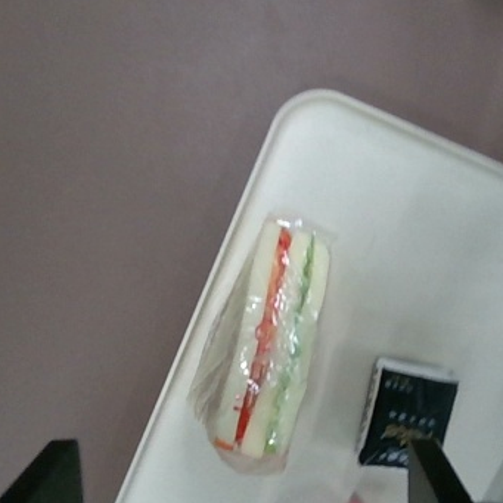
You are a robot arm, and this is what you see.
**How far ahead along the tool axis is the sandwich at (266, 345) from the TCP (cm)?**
17.4 cm.

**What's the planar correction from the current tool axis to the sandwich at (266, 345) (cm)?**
0.2 cm left / 2.5 cm down.

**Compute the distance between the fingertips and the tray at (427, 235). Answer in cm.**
25.9 cm.

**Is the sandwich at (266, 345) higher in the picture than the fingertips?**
Yes.

